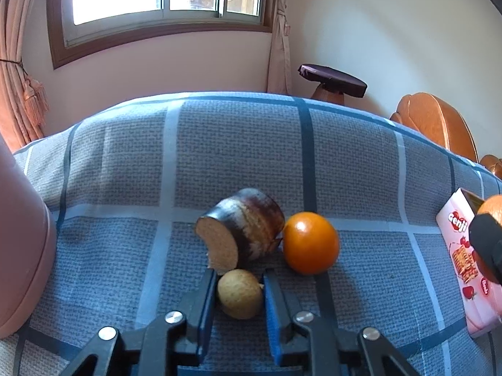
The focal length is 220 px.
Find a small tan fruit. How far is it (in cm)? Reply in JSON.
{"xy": [240, 293], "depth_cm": 10.2}
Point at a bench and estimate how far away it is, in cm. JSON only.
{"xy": [372, 175], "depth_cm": 16.5}
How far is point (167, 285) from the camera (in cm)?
11.9
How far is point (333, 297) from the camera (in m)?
0.12
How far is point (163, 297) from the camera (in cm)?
11.4
